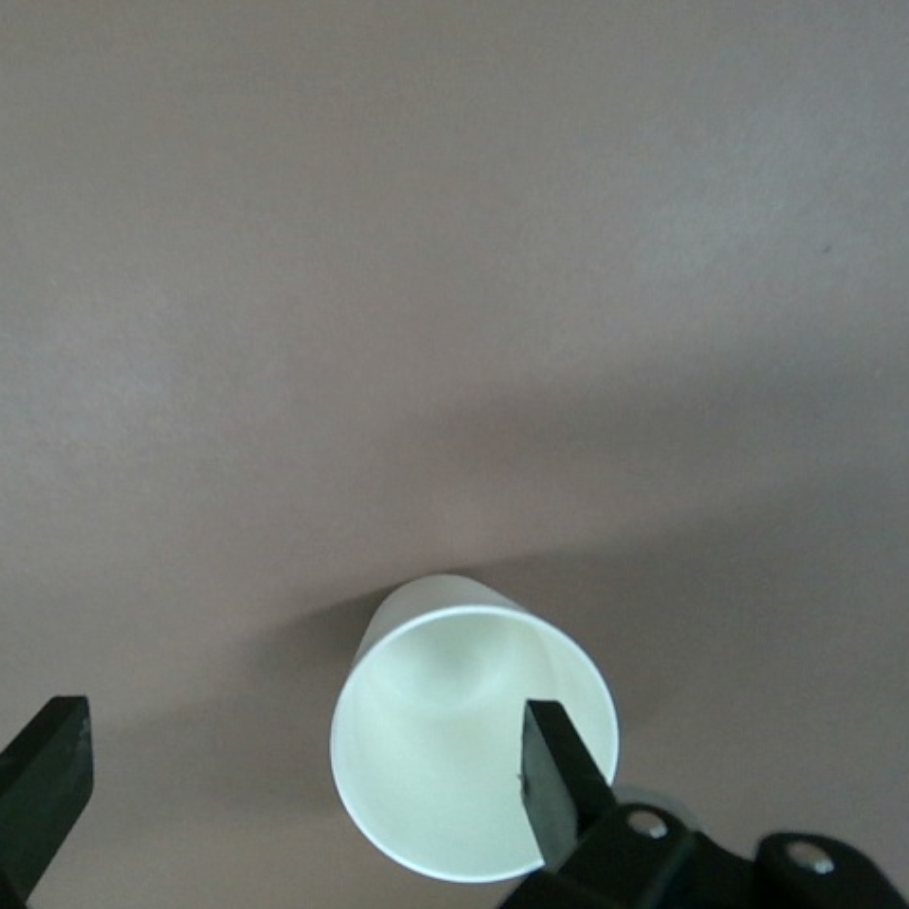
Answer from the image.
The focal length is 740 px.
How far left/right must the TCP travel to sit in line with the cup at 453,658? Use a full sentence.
The sideways correction needed to align the end effector with the cup at 453,658 is 4.8 cm right.
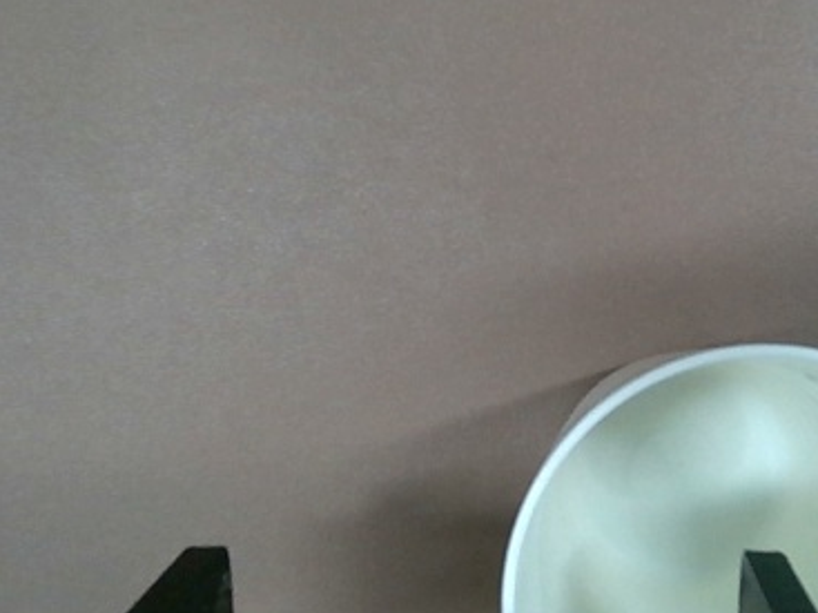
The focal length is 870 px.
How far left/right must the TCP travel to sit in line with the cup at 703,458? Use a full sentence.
The sideways correction needed to align the end effector with the cup at 703,458 is 5.0 cm right.
